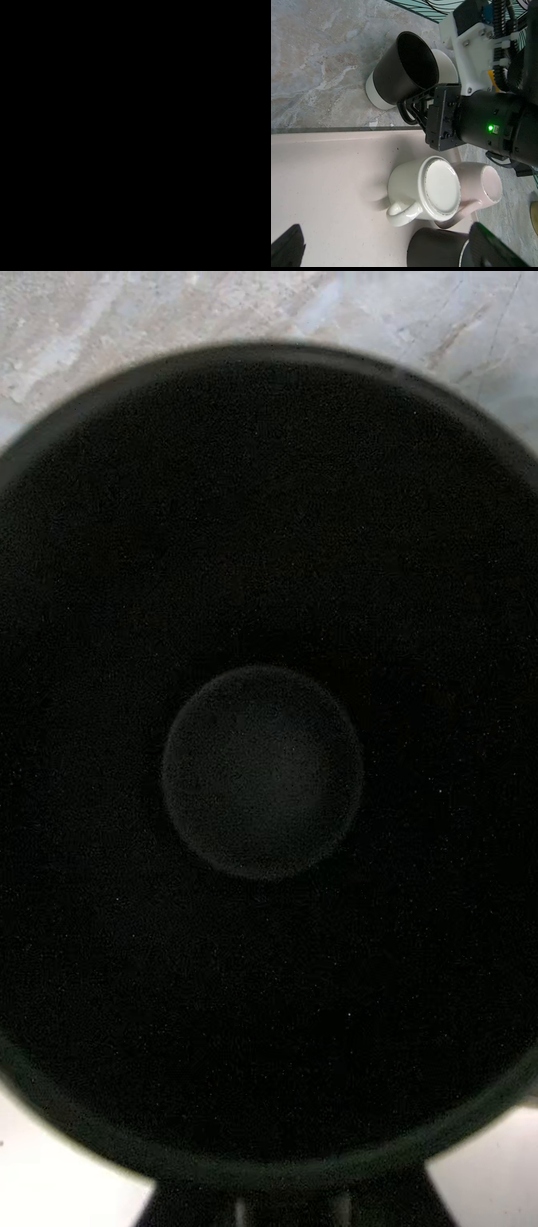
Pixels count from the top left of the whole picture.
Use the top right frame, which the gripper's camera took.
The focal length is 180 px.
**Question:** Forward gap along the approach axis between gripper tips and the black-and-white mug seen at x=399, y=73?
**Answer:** About 19.0 centimeters.

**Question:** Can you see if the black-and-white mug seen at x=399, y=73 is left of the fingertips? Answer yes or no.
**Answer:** No.

